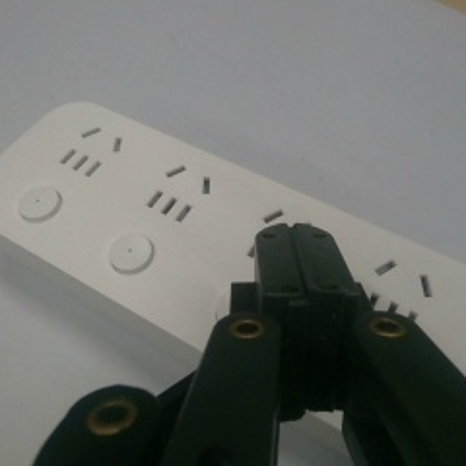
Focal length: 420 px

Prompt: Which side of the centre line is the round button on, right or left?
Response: left

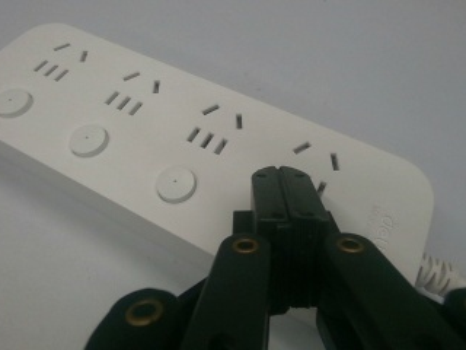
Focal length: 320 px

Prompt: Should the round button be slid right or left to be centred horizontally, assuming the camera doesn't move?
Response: right

